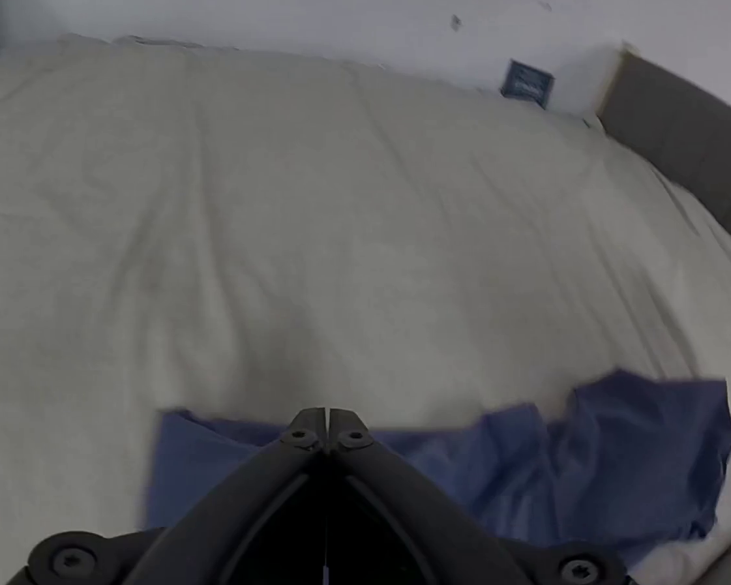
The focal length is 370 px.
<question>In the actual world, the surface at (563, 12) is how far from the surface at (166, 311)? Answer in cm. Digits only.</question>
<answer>131.5</answer>
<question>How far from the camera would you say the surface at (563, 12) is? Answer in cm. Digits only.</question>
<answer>83.5</answer>
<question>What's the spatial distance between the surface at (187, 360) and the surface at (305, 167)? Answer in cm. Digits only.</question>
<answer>25.3</answer>
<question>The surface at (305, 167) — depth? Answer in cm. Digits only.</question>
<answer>38.4</answer>
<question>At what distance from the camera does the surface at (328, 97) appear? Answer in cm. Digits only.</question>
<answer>56.3</answer>
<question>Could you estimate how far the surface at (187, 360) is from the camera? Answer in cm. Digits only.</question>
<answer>21.1</answer>
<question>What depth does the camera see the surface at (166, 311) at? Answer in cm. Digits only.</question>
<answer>22.9</answer>
